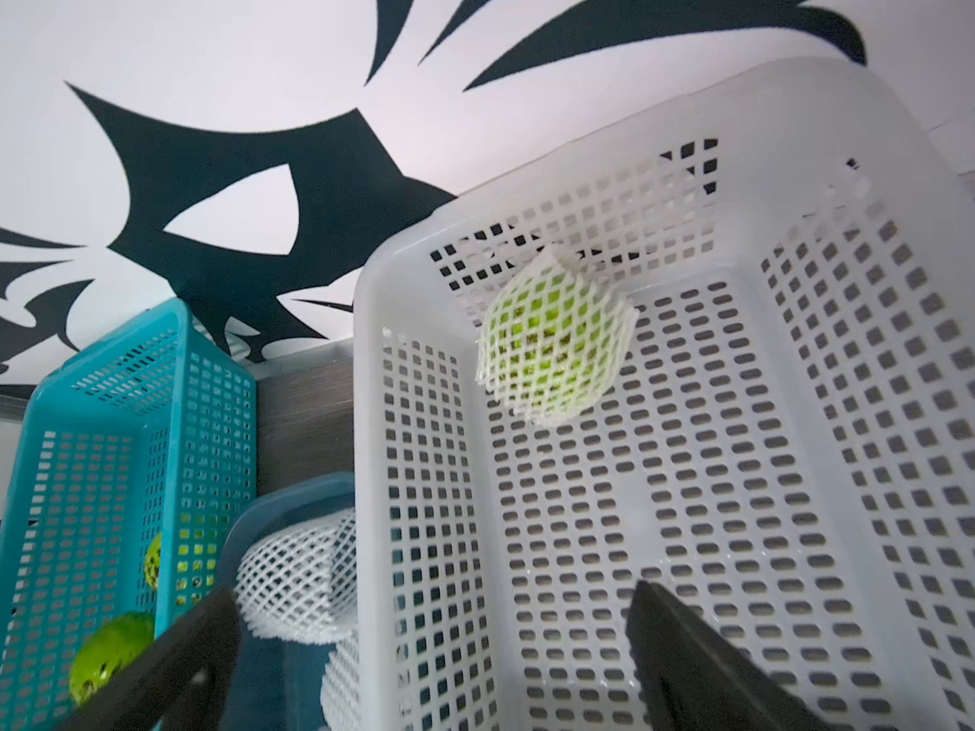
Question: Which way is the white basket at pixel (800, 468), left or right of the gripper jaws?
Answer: right

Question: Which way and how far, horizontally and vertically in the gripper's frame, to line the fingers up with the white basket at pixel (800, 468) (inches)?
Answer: right 7.5; down 2.2

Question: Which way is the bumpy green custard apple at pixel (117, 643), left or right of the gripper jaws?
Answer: left

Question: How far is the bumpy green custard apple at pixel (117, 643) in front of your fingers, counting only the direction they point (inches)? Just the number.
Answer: 5.7

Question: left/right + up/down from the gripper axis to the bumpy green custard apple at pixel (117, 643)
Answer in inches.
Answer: left 10.8; down 10.1

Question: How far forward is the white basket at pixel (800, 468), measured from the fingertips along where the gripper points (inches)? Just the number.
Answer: 4.5

